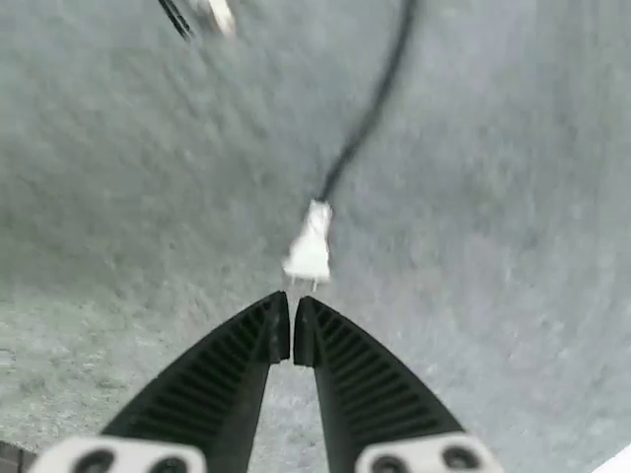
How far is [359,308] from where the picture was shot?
10.99 inches

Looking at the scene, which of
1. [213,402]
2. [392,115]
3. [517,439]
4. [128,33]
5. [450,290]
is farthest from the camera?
[517,439]

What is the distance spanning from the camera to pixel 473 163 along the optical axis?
251mm

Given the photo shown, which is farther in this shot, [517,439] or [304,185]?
[517,439]

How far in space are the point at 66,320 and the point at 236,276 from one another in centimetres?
9.1

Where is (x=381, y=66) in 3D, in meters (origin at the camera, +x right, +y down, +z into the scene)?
(0.034, -0.080, 0.216)

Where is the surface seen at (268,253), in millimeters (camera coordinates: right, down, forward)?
(-24, 12, 246)

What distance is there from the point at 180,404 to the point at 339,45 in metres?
0.174

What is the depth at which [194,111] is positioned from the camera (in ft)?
0.676

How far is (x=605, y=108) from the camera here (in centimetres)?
25.7

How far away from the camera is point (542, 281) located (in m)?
0.307

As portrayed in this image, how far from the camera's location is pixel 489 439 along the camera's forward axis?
372 mm

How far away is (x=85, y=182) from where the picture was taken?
20.9cm

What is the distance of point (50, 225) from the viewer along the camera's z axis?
0.702 feet

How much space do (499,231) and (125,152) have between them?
218 mm

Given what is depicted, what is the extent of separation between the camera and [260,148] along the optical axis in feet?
0.721

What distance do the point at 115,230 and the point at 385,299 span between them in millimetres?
161

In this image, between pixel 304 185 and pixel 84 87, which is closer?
pixel 84 87

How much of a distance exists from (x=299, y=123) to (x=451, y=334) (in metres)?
0.183

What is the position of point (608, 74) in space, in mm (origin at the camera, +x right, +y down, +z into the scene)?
(165, -87, 248)

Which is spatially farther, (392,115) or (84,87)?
(392,115)

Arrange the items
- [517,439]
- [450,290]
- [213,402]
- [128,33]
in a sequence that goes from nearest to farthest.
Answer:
[213,402] → [128,33] → [450,290] → [517,439]

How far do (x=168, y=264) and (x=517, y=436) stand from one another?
329mm
